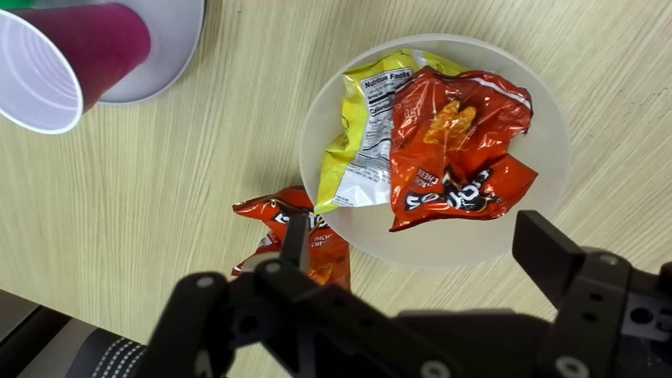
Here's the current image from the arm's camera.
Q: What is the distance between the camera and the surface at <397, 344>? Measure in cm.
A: 7.7 centimeters
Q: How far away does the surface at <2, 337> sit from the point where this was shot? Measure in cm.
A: 141.7 centimeters
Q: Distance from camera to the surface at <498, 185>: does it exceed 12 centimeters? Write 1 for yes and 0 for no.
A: 1
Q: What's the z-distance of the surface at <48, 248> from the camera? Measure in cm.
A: 60.8 centimeters
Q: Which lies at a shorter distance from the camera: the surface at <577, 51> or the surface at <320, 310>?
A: The surface at <320, 310>
